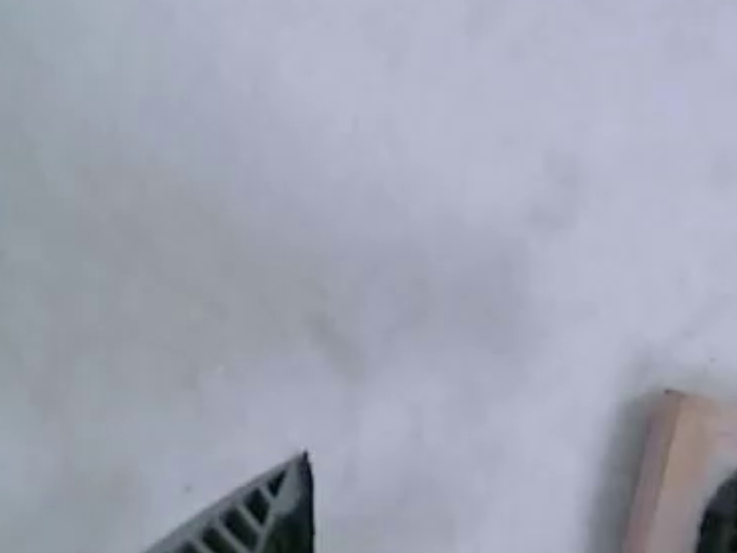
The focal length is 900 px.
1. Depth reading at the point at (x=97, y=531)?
about 0.146 m
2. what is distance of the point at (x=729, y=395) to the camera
about 0.155 m
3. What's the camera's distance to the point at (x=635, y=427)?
about 0.154 m
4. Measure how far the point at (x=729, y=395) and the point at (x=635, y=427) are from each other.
about 0.017 m
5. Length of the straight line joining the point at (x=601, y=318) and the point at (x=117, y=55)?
about 0.091 m
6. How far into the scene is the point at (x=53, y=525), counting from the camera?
about 0.146 m
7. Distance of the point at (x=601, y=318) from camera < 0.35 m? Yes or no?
yes
